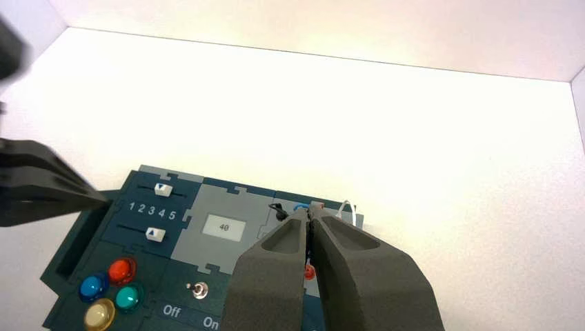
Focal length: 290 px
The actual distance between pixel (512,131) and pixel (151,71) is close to 577 millimeters.
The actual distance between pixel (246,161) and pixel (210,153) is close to 56 millimeters.
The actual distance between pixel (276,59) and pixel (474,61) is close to 311 millimeters.
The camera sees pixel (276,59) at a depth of 508 millimeters.
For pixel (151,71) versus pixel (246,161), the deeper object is pixel (151,71).
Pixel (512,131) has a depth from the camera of 392 millimeters.
